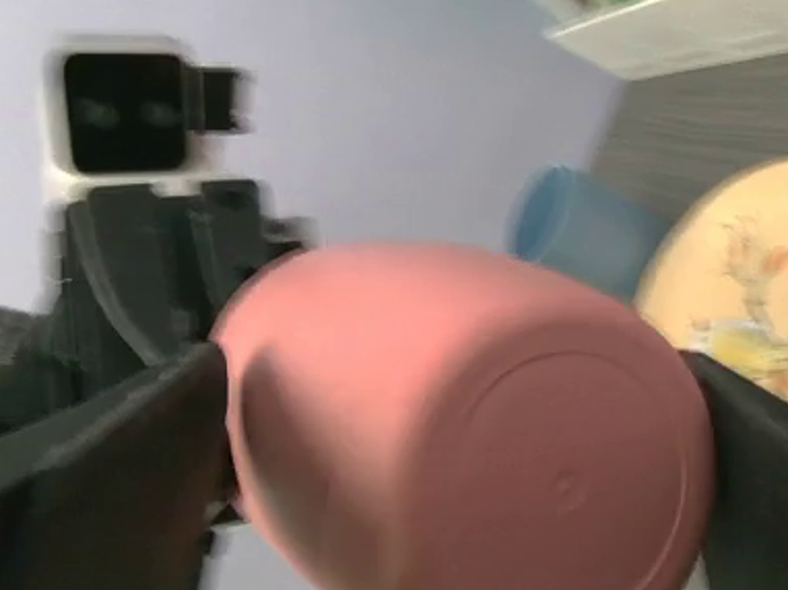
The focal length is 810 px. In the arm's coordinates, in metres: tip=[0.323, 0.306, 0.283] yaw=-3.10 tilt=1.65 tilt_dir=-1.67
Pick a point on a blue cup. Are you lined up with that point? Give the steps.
Blue cup: at (574, 227)
Going straight down, the gripper lands at: (446, 367)
Error right in the picture: about -0.141 m (measured parallel to the ground, though from here the point appears right of the landing spot)
Error up in the picture: about 0.312 m
Picture right, in the arm's axes = (cos(yaw), sin(yaw)) = (cos(-3.10), sin(-3.10)) = (-0.999, -0.042)
Picture up, in the arm's axes = (-sin(yaw), cos(yaw)) = (0.042, -0.999)
Move = error right * picture right + error up * picture up = -0.141 * (-0.999, -0.042) + 0.312 * (0.042, -0.999) = (0.154, -0.306) m
Target = tip + move = (0.323, 0.306) + (0.154, -0.306) = (0.477, 0.000) m
Length of the move = sqrt(0.154^2 + (-0.306)^2) = 0.343 m
Lined up (within 0.02 m)? 0.343 >= 0.02, so no
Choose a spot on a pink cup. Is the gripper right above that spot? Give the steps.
Pink cup: at (473, 450)
Going straight down, the gripper lands at: (446, 367)
Error right in the picture: about 0.024 m
Error up in the picture: about -0.037 m
Picture right, in the arm's axes = (cos(yaw), sin(yaw)) = (cos(-3.10), sin(-3.10)) = (-0.999, -0.042)
Picture up, in the arm's axes = (-sin(yaw), cos(yaw)) = (0.042, -0.999)
Move = error right * picture right + error up * picture up = 0.024 * (-0.999, -0.042) + (-0.037) * (0.042, -0.999) = (-0.026, 0.036) m
Target = tip + move = (0.323, 0.306) + (-0.026, 0.036) = (0.297, 0.342) m
Length of the move = sqrt((-0.026)^2 + 0.036^2) = 0.044 m
Lined up (within 0.02 m)? 0.044 >= 0.02, so no
